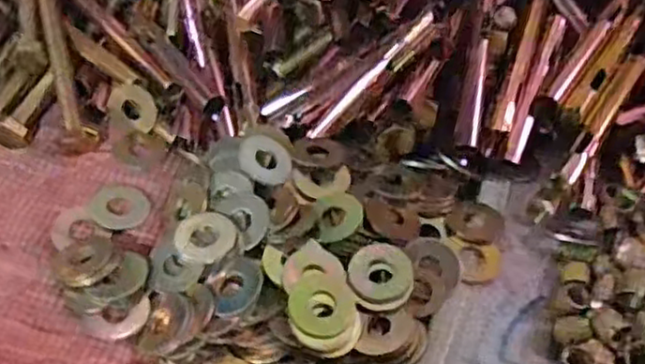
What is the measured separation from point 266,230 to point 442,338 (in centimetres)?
8.0

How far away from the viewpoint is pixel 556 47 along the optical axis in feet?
1.127

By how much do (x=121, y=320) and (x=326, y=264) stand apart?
0.265 feet

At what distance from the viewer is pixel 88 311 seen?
0.264 m

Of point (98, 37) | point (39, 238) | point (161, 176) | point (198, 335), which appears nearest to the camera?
point (198, 335)

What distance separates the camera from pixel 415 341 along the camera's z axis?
0.862 ft

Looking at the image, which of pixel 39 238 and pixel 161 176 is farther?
pixel 161 176

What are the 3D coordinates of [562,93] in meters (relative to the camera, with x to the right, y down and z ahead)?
(0.110, -0.040, 0.326)

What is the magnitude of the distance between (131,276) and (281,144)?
0.285 ft

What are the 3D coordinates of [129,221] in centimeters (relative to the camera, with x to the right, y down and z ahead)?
(-8.1, 1.7, 29.6)

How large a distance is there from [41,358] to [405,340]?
0.132 meters

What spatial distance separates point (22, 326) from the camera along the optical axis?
0.260 metres

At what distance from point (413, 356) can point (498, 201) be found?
9.2 centimetres

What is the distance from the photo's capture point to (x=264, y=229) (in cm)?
28.4

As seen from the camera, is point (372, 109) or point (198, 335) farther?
point (372, 109)

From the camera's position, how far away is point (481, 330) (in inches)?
10.67

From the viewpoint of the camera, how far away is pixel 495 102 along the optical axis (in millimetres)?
327

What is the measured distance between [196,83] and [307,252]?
0.106 meters

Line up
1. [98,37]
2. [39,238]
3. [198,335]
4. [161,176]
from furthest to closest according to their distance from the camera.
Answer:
1. [98,37]
2. [161,176]
3. [39,238]
4. [198,335]

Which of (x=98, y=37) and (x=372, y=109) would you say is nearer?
(x=372, y=109)

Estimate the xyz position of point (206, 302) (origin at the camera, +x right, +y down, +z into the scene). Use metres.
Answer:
(-0.043, 0.045, 0.262)

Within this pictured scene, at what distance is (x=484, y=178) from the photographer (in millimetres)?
327

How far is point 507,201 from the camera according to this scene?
31.8cm
